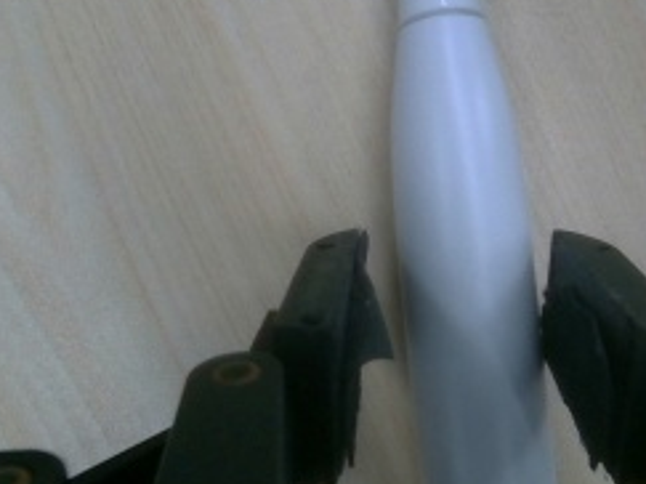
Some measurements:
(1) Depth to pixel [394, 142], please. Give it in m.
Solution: Maybe 0.112 m.
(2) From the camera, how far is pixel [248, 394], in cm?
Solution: The camera is 6.4 cm from pixel [248, 394].
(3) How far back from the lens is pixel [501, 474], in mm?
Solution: The camera is 88 mm from pixel [501, 474].
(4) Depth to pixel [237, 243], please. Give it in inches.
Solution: About 4.8 in from the camera.
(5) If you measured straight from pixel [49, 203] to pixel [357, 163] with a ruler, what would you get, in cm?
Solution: Estimated: 6.3 cm.
